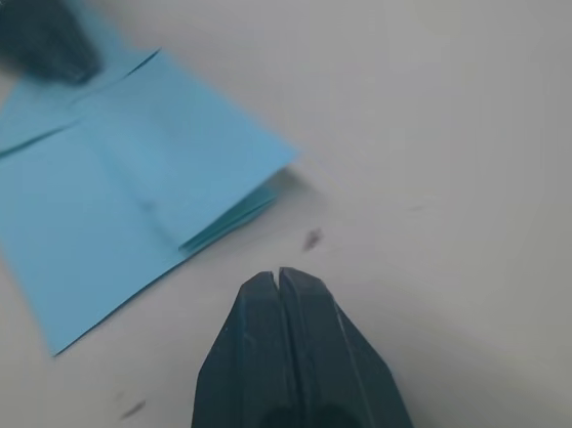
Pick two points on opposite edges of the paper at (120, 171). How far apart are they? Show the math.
Real span ~ 9.5 cm
Edge pixels: (26, 297), (192, 76)
Apparent span = sqrt((192 - 26)**2 + (297 - 76)**2) = 276 px
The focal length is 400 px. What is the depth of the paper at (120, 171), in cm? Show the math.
Depth = focal length * real span / apparent span = 400 * 9.5 / 276 = 13.8 cm
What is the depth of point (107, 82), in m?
0.152
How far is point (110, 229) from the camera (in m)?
0.122
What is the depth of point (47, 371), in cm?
10.7
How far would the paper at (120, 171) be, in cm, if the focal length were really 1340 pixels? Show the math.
Depth = focal length * real span / apparent span = 1340 * 9.5 / 276 = 46.1 cm
